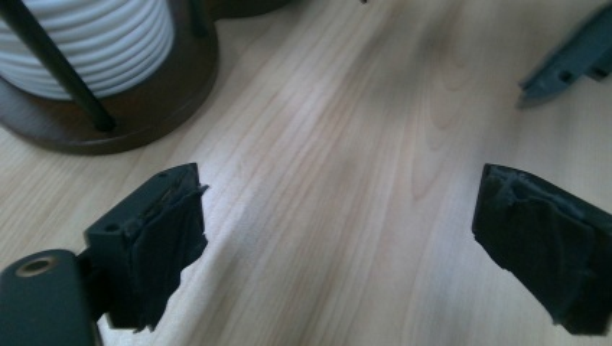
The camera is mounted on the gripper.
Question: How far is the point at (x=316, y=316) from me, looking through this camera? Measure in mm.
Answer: 122 millimeters

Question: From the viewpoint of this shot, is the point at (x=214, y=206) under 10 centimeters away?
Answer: no

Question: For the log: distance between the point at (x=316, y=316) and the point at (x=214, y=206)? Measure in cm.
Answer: 6.1 centimeters

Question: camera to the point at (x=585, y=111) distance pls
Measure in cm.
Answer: 18.9 centimeters

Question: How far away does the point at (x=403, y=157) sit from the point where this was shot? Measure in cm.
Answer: 15.7 centimeters

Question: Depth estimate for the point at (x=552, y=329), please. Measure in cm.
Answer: 13.3 centimeters

